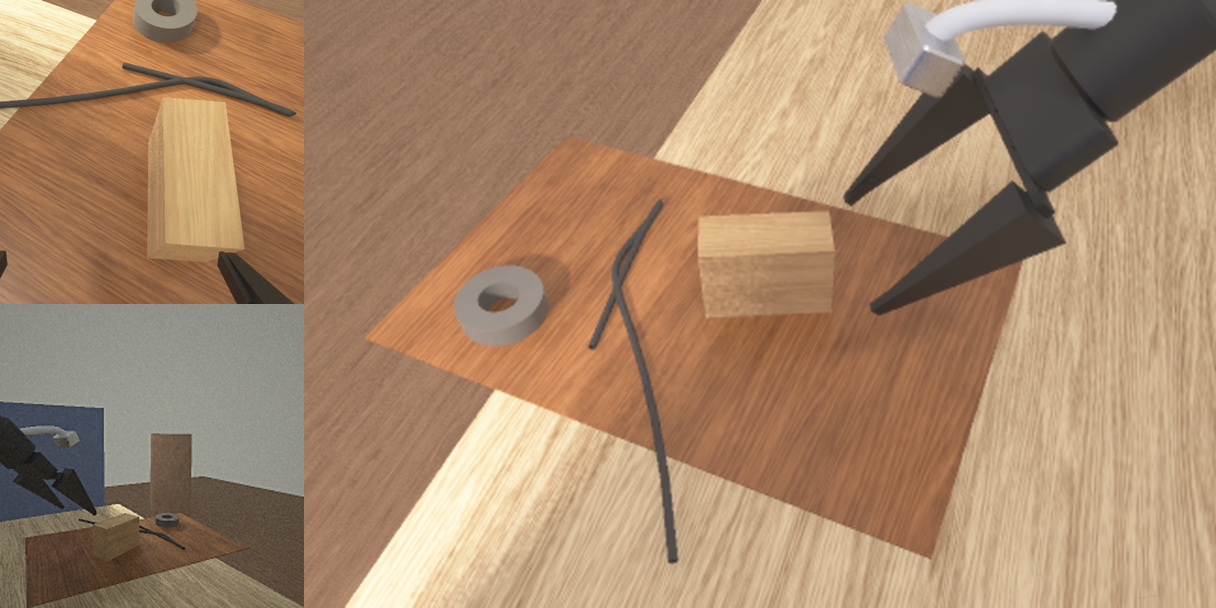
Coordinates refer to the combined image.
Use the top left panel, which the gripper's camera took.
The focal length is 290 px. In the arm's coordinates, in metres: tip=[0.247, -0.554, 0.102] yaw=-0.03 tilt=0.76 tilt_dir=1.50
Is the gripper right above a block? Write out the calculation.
Block: at (192, 183)
Spot straight below the gripper: (107, 272)
Gap right in the picture ≈ 0.049 m
Gap up in the picture ≈ 0.045 m
Picture right, in the arm's axes = (cos(yaw), sin(yaw)) = (cos(-0.03), sin(-0.03)) = (1.000, -0.030)
Picture up, in the arm's axes = (-sin(yaw), cos(yaw)) = (0.030, 1.000)
Move = gap right × picture right + gap up × picture up = 0.049 × (1.000, -0.030) + 0.045 × (0.030, 1.000) = (0.050, 0.044) m
Target = tip + move = (0.247, -0.554) + (0.050, 0.044) = (0.297, -0.510) m
Length of the move = √(0.050² + 0.044²) = 0.067 m
Lined up (within 0.02 m)? 0.067 ≥ 0.02, so no
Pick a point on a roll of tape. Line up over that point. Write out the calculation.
Roll of tape: at (163, 24)
Spot straight below the gripper: (107, 272)
Gap right in the picture ≈ 0.055 m
Gap up in the picture ≈ 0.237 m
Picture right, in the arm's axes = (cos(yaw), sin(yaw)) = (cos(-0.03), sin(-0.03)) = (1.000, -0.030)
Picture up, in the arm's axes = (-sin(yaw), cos(yaw)) = (0.030, 1.000)
Move = gap right × picture right + gap up × picture up = 0.055 × (1.000, -0.030) + 0.237 × (0.030, 1.000) = (0.062, 0.235) m
Target = tip + move = (0.247, -0.554) + (0.062, 0.235) = (0.309, -0.319) m
Length of the move = √(0.062² + 0.235²) = 0.243 m
Lined up before the move (within 0.02 m)? 0.243 ≥ 0.02, so no
